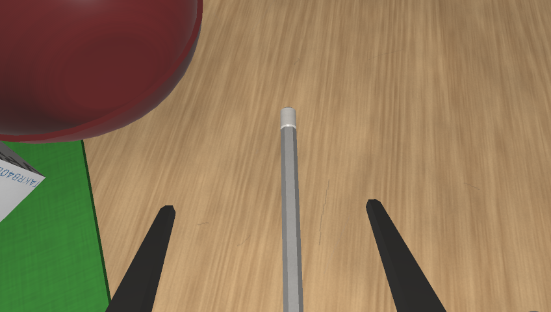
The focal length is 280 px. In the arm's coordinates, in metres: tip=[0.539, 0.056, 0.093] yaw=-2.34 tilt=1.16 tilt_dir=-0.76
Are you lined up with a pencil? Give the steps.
Pencil: at (290, 214)
Spot straight below the gripper: (273, 221)
Offset right in the picture ≈ 0.009 m
Offset up in the picture ≈ 0.002 m
Picture right, in the arm's axes = (cos(yaw), sin(yaw)) = (cos(-2.34), sin(-2.34)) = (-0.696, -0.718)
Picture up, in the arm's axes = (-sin(yaw), cos(yaw)) = (0.718, -0.696)
Move = offset right × picture right + offset up × picture up = 0.009 × (-0.696, -0.718) + 0.002 × (0.718, -0.696) = (-0.005, -0.008) m
New position = tip + move = (0.539, 0.056) + (-0.005, -0.008) = (0.534, 0.048) m
Length of the move = √((-0.005)² + (-0.008)²) = 0.009 m
Lined up (within 0.02 m)? 0.009 < 0.02, so yes
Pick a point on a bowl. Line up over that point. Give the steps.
Bowl: at (89, 64)
Spot straight below the gripper: (273, 221)
Offset right in the picture ≈ -0.118 m
Offset up in the picture ≈ 0.106 m
Picture right, in the arm's axes = (cos(yaw), sin(yaw)) = (cos(-2.34), sin(-2.34)) = (-0.696, -0.718)
Picture up, in the arm's axes = (-sin(yaw), cos(yaw)) = (0.718, -0.696)
Move = offset right × picture right + offset up × picture up = -0.118 × (-0.696, -0.718) + 0.106 × (0.718, -0.696) = (0.158, 0.011) m
New position = tip + move = (0.539, 0.056) + (0.158, 0.011) = (0.697, 0.067) m
Length of the move = √(0.158² + 0.011²) = 0.158 m
Lined up already (within 0.02 m)? 0.158 ≥ 0.02, so no
